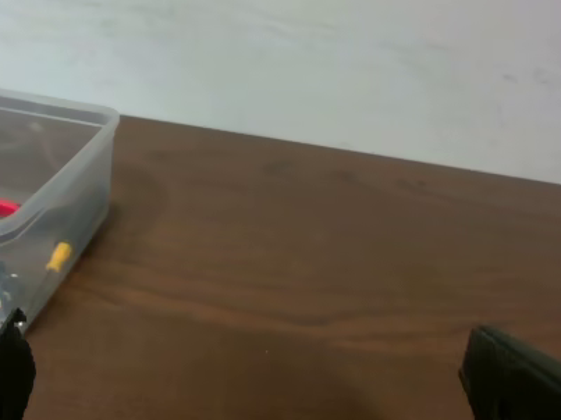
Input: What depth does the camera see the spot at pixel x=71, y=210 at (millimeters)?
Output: Approximately 306 millimetres
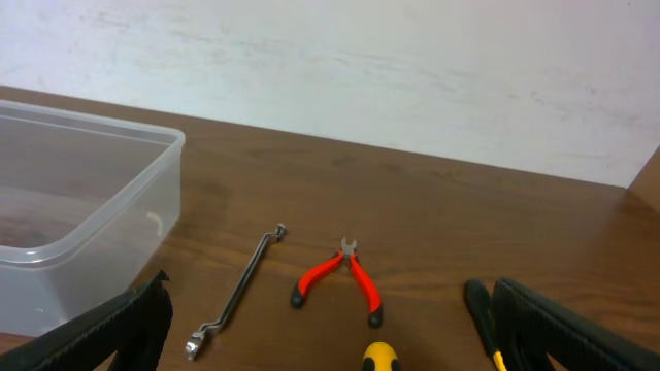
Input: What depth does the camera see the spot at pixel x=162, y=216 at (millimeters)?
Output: Approximately 324 millimetres
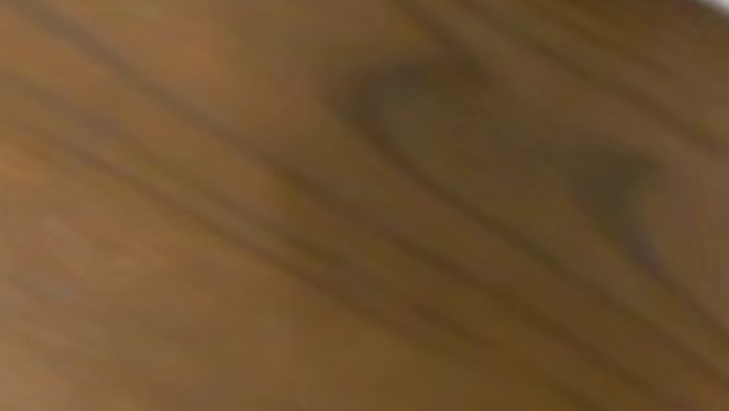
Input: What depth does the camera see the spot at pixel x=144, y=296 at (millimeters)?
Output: Approximately 287 millimetres
